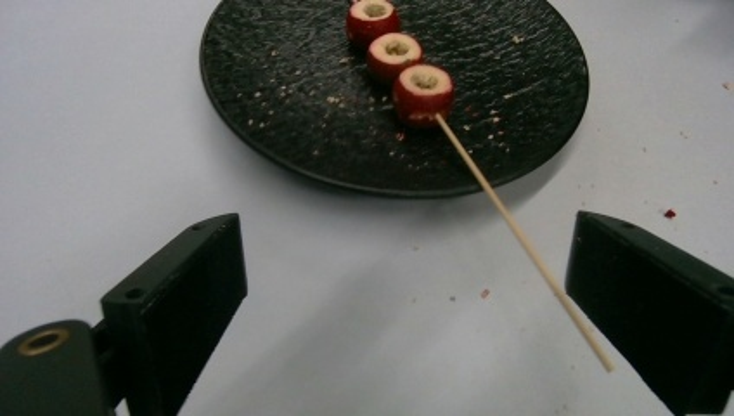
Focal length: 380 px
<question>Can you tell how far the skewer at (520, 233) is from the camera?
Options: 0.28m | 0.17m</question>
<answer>0.17m</answer>
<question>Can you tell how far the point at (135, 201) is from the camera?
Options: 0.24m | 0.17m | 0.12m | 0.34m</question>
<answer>0.17m</answer>
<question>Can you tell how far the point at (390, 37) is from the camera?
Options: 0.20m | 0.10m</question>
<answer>0.20m</answer>
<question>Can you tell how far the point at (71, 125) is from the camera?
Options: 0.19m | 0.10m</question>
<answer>0.19m</answer>
